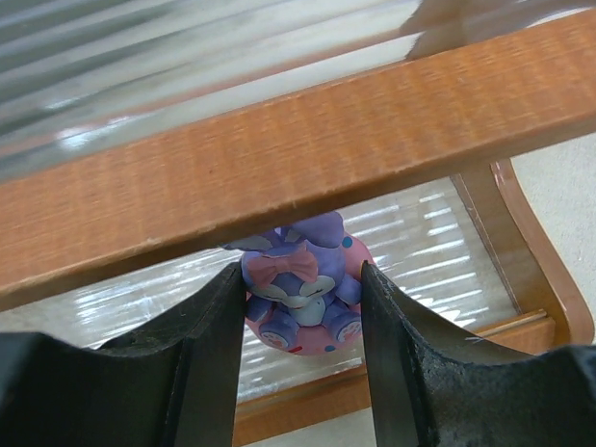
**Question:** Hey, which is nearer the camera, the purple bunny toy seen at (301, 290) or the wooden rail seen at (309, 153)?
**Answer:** wooden rail

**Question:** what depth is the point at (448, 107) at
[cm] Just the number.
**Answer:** 6.3

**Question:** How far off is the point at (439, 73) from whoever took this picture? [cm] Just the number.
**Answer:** 6.6

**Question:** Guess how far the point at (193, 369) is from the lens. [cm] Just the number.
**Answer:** 7.5

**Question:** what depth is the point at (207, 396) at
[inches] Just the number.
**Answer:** 3.4

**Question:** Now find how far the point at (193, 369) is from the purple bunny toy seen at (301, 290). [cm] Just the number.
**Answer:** 5.6

